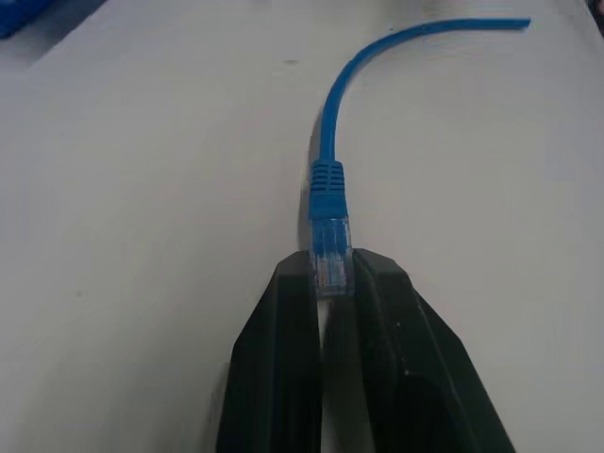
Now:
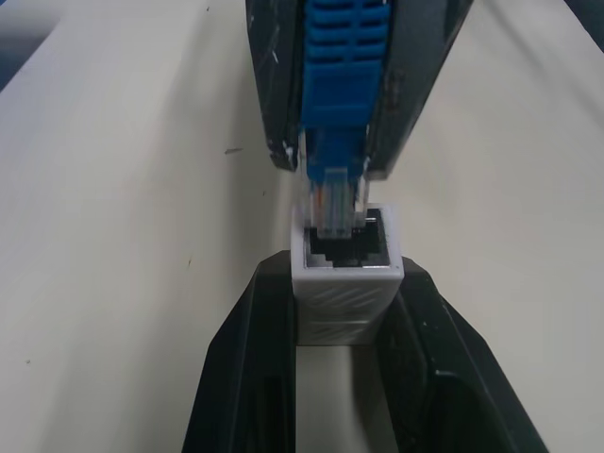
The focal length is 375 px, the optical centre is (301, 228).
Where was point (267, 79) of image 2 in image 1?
moved
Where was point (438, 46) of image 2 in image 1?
moved
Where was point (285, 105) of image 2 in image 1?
moved
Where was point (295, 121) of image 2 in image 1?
moved
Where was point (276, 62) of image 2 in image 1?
moved
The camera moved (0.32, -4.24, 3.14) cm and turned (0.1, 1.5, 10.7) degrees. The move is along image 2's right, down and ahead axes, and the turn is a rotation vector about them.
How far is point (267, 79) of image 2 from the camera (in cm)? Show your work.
In image 1: it moved, so can't triangulate
Estimated depth ≈ 6.1 cm
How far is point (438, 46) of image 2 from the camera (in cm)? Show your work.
In image 1: it moved, so can't triangulate
Estimated depth ≈ 5.8 cm
